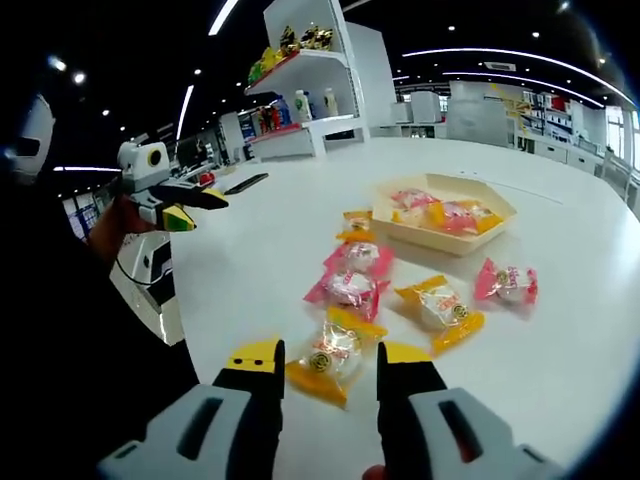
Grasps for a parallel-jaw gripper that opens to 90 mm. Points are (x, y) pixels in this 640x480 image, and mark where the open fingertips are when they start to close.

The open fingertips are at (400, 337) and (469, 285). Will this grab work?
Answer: Yes

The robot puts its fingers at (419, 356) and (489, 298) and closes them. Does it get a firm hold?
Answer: No

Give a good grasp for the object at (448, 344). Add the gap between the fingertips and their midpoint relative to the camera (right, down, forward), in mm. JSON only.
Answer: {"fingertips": [[410, 326], [463, 294]], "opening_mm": 58, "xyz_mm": [89, 56, 147]}

